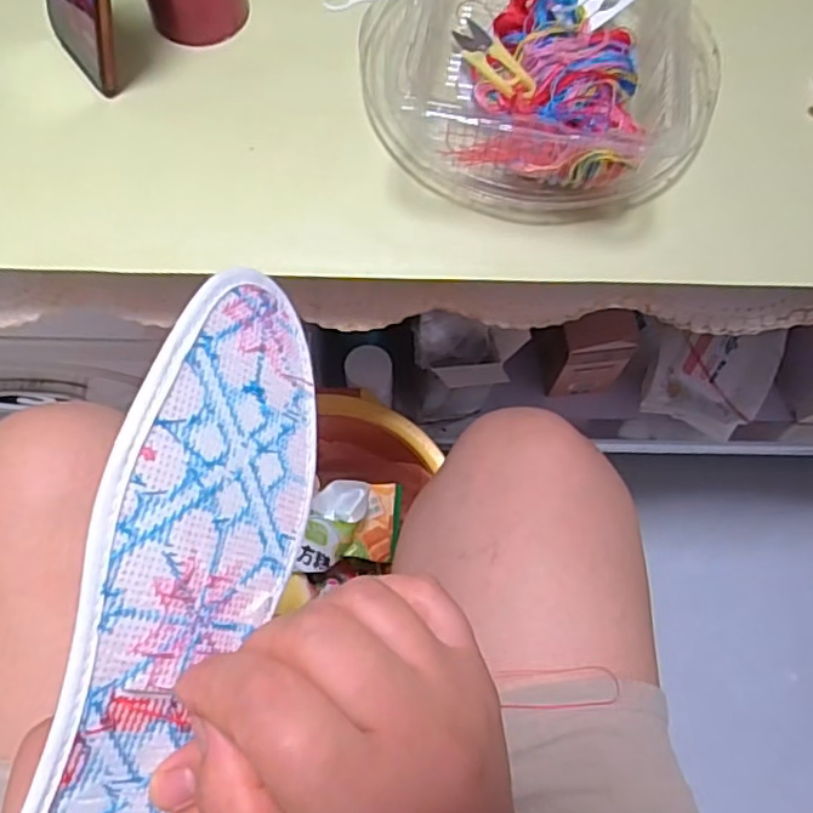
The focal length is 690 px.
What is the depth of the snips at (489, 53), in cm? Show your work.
Endpoints: (460, 28), (530, 100)
Actual span ≈ 6.6 cm
Span in the image = sqrt((530 - 460)^2 + (100 - 28)^2) = 100 px
Depth = focal length * actual span / span in the image = 690 * 6.6 / 100 = 45.5 cm
